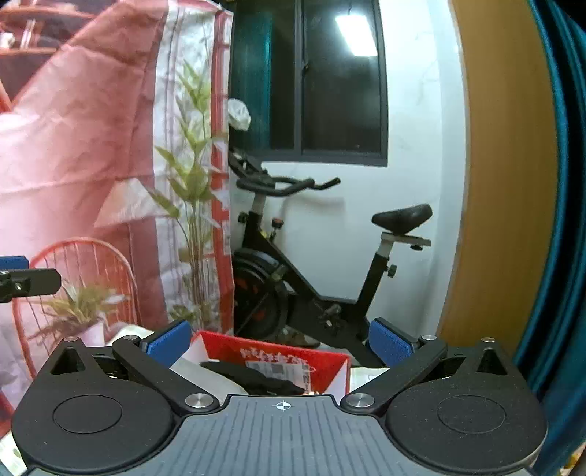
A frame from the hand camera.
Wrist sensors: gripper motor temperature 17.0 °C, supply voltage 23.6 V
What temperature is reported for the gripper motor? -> The gripper motor is at 17.0 °C.
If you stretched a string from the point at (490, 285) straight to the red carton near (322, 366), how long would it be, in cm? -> 52.7 cm
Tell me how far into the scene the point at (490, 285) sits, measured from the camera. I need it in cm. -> 58.9 cm
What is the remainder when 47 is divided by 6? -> The remainder is 5.
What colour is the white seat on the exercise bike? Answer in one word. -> Black
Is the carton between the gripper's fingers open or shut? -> Open at the top
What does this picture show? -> A two-fingered gripper faces an open container in a room with an exercise bike, a window, a leafy printed hanging and blue-green curtains.
